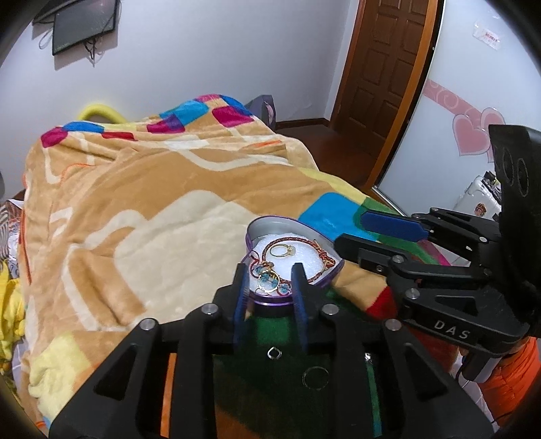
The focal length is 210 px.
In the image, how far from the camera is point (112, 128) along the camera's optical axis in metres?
0.460

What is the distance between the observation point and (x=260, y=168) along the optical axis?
1.081ft

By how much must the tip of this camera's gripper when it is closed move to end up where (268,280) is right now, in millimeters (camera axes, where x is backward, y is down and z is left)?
(-40, 19, 1)

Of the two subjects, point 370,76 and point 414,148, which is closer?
point 414,148

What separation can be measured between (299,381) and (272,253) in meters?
0.122

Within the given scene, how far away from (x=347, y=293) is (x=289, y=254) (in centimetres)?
7.0

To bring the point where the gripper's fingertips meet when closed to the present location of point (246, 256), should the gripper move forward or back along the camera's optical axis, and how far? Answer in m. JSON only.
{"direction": "forward", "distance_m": 0.046}

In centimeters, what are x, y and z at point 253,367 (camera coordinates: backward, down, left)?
(-13.3, 11.9, 1.4)

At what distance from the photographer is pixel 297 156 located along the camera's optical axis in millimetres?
511

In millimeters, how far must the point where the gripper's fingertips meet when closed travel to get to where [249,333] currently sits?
70

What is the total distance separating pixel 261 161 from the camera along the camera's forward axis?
35.6 centimetres

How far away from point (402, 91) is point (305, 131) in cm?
100.3

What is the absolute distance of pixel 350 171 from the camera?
1.468 meters

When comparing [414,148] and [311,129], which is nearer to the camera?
[414,148]

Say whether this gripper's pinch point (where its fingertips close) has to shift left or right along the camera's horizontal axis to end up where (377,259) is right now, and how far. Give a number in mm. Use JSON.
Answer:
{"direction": "right", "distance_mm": 64}

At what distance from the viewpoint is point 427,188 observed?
0.885 metres

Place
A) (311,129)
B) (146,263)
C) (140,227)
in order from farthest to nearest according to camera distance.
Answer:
1. (311,129)
2. (140,227)
3. (146,263)

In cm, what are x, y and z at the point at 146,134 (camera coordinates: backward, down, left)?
(-49.9, -24.7, 36.9)

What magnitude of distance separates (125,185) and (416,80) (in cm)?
117.8

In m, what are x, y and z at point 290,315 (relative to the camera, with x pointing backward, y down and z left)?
(-0.169, 0.086, -0.017)

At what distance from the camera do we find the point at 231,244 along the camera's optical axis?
22.5cm

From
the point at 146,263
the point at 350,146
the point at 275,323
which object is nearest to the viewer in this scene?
the point at 275,323

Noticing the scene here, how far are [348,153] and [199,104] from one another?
1.448 m

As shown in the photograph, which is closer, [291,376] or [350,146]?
[291,376]

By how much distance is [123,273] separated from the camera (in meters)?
0.171

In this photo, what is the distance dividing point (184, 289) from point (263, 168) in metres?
0.222

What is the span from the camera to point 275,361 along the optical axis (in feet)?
0.455
